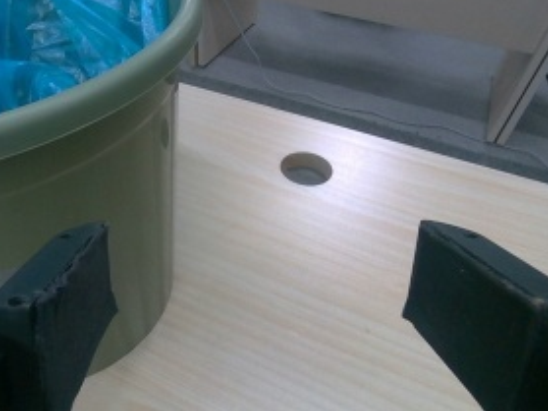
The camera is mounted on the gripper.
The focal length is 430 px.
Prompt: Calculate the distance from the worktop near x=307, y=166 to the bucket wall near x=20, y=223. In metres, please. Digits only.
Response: 0.321

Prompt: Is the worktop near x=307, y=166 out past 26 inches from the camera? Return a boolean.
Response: False

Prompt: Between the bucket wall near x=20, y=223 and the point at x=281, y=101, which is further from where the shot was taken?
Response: point at x=281, y=101

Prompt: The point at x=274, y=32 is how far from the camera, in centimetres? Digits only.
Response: 208.9

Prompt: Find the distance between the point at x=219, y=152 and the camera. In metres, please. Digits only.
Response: 0.426

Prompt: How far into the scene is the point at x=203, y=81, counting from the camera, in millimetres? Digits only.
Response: 1718

